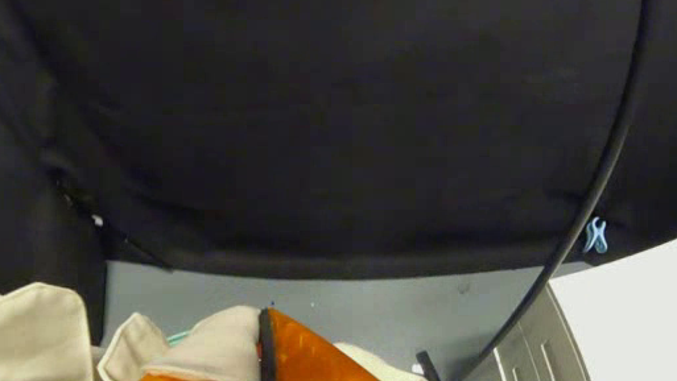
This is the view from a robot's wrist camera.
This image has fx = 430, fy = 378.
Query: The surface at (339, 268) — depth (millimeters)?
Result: 1228 millimeters
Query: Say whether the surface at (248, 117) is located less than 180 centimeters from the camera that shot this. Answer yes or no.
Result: Yes
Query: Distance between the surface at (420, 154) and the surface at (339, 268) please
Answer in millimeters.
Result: 483 millimeters
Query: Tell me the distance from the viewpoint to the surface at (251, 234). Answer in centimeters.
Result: 113.1 centimeters
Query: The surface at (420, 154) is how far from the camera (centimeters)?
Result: 93.9 centimeters
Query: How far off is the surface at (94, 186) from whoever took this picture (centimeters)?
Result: 98.2 centimeters
